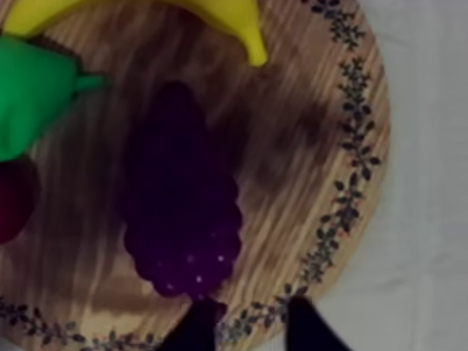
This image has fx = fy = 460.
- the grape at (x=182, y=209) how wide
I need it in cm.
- It's about 5.9 cm across.
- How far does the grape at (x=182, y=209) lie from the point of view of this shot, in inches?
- 8.6 in.
